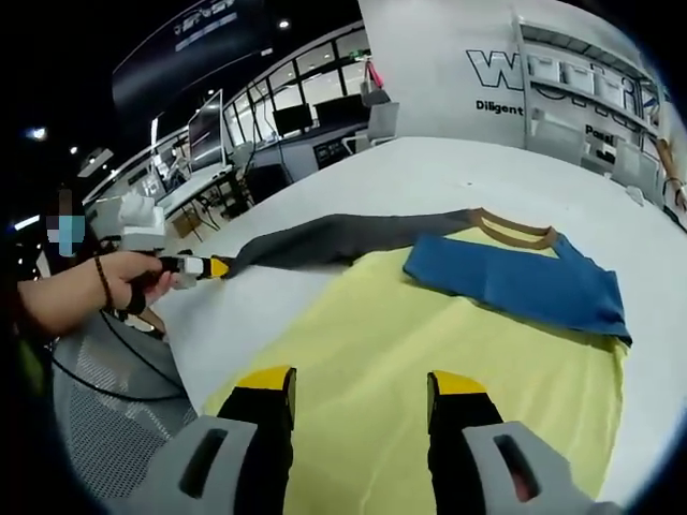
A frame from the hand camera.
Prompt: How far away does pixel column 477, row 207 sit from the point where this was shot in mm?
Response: 343mm.

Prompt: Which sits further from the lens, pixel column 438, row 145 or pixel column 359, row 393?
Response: Pixel column 438, row 145.

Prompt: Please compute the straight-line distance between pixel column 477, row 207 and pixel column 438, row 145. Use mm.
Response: 580mm.

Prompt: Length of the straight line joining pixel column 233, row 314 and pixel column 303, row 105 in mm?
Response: 3126mm.

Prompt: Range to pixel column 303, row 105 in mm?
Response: 2377mm.

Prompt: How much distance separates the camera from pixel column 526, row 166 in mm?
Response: 495mm.

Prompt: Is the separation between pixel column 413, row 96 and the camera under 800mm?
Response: No.

